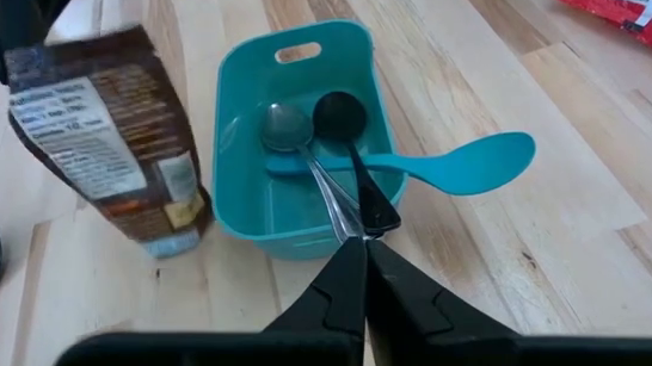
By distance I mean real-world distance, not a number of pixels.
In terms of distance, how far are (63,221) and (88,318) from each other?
8.9cm

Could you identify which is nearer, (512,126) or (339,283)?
(339,283)

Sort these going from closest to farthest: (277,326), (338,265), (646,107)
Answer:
(277,326) → (338,265) → (646,107)

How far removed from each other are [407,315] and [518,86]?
27.3 cm

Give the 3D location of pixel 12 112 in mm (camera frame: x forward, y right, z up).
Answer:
(176, -142, 32)

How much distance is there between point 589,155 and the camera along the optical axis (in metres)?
0.247

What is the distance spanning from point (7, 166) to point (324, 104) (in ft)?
0.938

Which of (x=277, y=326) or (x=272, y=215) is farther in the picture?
(x=272, y=215)

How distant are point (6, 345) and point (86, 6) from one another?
15.26 inches

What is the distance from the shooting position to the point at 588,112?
10.38 inches

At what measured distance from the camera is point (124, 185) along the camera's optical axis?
0.678 feet

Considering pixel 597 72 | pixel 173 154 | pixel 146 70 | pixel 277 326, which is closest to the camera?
pixel 277 326

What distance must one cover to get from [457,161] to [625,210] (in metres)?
0.114

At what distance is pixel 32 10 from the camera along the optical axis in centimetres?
18.2

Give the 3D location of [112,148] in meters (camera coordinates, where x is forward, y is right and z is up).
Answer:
(0.190, -0.104, 0.017)

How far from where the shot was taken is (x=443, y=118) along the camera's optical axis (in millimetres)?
283

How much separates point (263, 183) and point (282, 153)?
2.5 centimetres

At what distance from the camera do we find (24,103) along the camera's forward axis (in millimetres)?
174

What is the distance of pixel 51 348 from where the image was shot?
0.807ft

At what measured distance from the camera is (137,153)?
0.196 m

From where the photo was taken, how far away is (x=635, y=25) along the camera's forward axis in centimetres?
27.8

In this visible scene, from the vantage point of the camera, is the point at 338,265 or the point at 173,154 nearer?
the point at 338,265

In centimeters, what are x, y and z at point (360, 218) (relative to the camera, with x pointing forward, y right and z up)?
(17.8, 1.6, -1.6)
